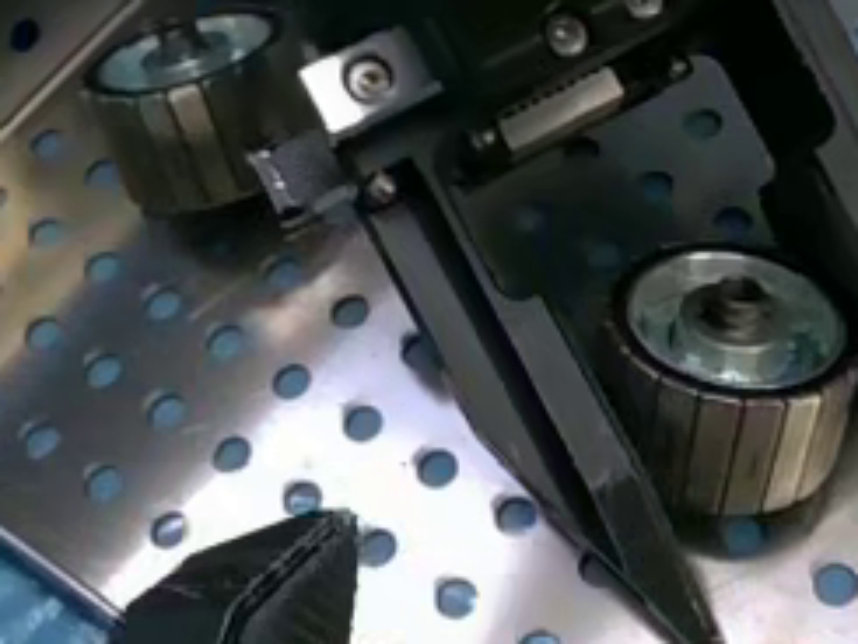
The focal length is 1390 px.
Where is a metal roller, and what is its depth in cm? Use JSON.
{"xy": [733, 355], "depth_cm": 18.1}
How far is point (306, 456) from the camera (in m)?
0.203
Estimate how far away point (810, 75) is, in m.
0.179
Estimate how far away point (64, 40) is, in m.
0.252
